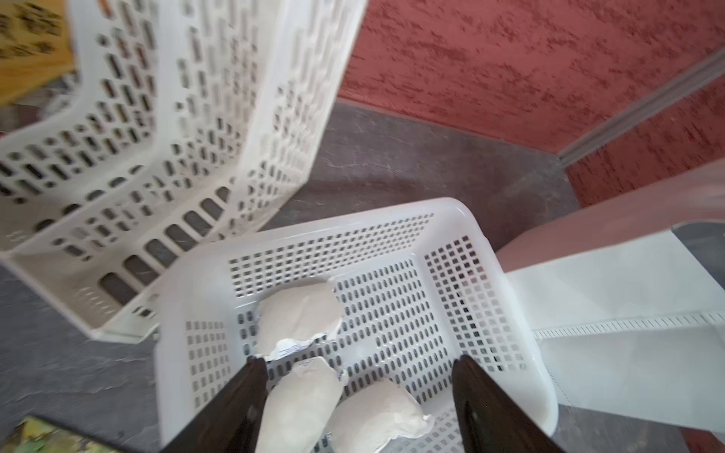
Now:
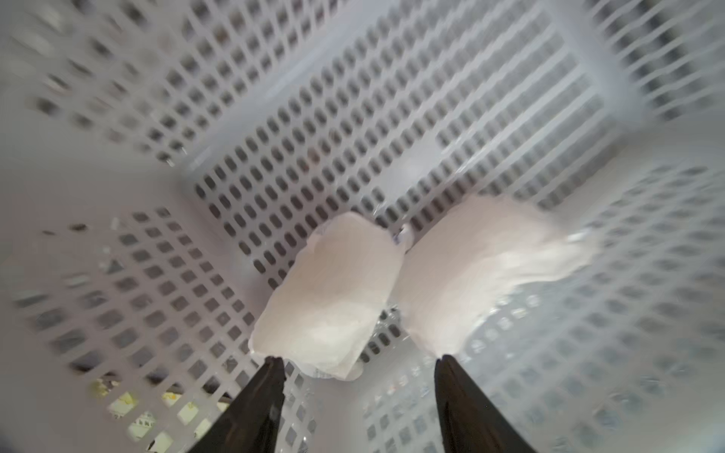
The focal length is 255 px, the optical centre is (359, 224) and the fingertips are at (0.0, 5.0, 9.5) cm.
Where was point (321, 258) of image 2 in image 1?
[302, 380]
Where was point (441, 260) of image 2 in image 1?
[368, 405]
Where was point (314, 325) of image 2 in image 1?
[287, 427]
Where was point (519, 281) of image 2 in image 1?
[399, 432]
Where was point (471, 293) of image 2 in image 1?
[377, 430]
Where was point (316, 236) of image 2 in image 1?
[303, 366]
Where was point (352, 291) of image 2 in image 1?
[314, 406]
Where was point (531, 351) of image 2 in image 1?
out of view
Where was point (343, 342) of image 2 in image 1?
[299, 445]
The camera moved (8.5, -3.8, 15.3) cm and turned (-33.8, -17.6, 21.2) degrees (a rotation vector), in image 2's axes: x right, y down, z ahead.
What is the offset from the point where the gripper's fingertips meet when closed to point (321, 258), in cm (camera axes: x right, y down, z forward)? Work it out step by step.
In image 1: (302, 380)
Lens distortion: small
Without the rotation = (302, 380) rotated by (33.8, 17.6, -21.2) degrees = (410, 210)
Shift in x = 410 − 321 = 89 px
Pixels from centre = 410 − 359 = 51 px
Depth = (focal length × move right − pixels from centre × move ahead) / shift = (255 × 8.5 − 51 × 15.3) / 89 = (2167.5 − 780.3) / 89 = 1387.2 / 89 = 15.6 cm
Right of the camera ≈ -2.4 cm
Down from the camera ≈ 1.9 cm
From the fingertips = (right, down, depth) − fingertips = (-2.4, 1.9, 15.6) − (0.0, 5.0, 9.5) = (-2.4, -3.1, 6.1) cm
Would closing now pinch that exact spot? no
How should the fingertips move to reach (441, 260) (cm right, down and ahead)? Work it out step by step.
In image 1: (368, 405)
Lens distortion: small, but non-square pixels can throw off triangulation
Estimated depth ≈ 14.3 cm
Right of the camera = (x − centre x) × depth / focal length = (441 − 359) × 14.3 / 255 = 4.6 cm
Down from the camera = (y − centre y) × depth / focal length = (260 − 224) × 14.3 / 255 = 2.0 cm
From the fingertips = (right, down, depth) − fingertips = (4.6, 2.0, 14.3) − (0.0, 5.0, 9.5) = (4.6, -3.0, 4.8) cm
Would closing now pinch that exact spot? no
